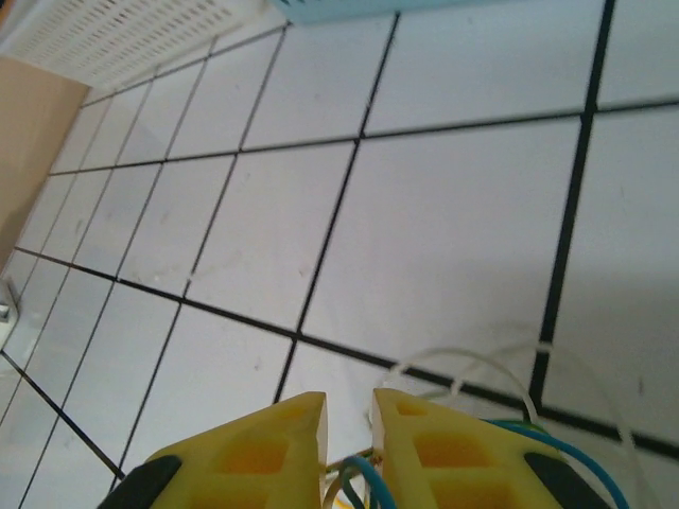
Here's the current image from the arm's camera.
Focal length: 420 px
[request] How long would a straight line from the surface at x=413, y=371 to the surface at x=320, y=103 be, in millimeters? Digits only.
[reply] 158
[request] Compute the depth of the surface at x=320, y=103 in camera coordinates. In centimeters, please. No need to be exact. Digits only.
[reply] 23
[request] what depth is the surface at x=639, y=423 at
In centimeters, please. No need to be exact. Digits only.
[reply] 11
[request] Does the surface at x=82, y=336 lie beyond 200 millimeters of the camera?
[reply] yes
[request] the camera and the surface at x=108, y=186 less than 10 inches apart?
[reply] no
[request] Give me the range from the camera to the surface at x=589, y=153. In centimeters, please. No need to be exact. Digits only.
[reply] 14
